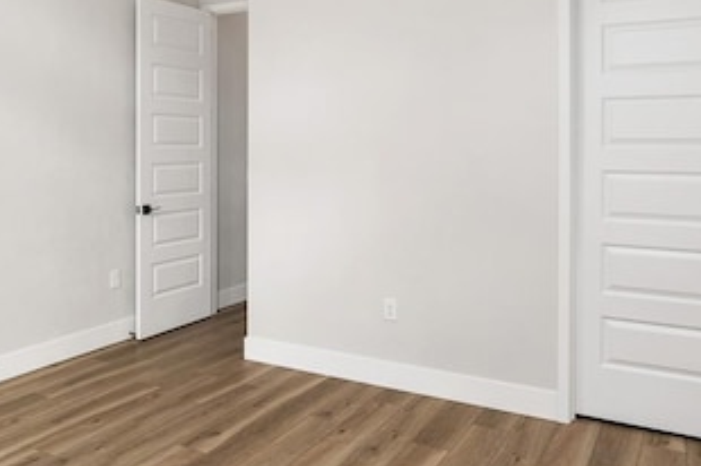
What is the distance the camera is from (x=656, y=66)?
134 inches

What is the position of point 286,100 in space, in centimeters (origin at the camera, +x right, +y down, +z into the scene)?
(-38, -78, 421)

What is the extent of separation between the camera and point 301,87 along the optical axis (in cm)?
415

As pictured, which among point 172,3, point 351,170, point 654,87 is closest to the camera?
point 654,87

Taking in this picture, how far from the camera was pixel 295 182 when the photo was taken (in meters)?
4.25

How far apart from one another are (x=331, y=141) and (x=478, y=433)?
166 cm

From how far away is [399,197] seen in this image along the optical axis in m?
3.97

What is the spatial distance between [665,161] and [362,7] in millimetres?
1683

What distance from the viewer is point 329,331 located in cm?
425

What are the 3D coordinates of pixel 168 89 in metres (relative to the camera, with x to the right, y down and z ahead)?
(-1.25, -0.98, 4.84)

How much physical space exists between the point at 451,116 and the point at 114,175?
2.22 m

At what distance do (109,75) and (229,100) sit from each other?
1.34 meters

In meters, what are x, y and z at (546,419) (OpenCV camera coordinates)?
(0.90, 0.85, 3.73)

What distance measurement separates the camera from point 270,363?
4.40 metres

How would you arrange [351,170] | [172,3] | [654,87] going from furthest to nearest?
1. [172,3]
2. [351,170]
3. [654,87]

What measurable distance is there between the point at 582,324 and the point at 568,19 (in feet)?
4.75

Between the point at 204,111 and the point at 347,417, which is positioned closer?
the point at 347,417

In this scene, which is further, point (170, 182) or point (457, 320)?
point (170, 182)

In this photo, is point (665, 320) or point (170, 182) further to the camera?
point (170, 182)

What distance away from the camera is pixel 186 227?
5.13m

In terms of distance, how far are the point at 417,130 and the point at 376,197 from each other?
1.43 ft

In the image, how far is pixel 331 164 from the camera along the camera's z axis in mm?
4129

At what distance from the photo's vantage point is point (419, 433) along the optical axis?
11.5ft
